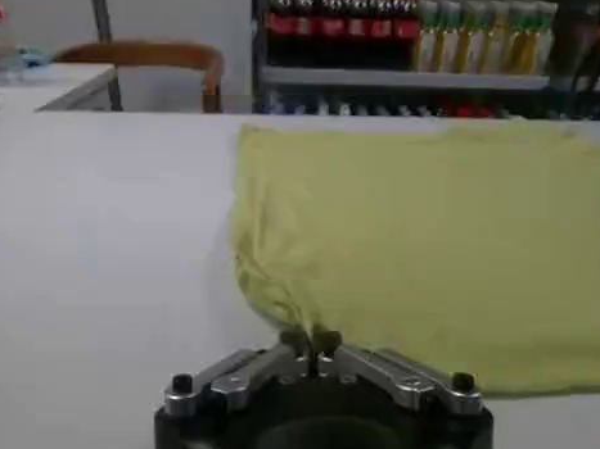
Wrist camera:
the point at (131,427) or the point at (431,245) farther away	the point at (431,245)
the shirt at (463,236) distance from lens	0.345 metres
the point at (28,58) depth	0.891 metres
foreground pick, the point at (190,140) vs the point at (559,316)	the point at (559,316)
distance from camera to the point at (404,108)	1.504 metres
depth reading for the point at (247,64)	1.797 metres
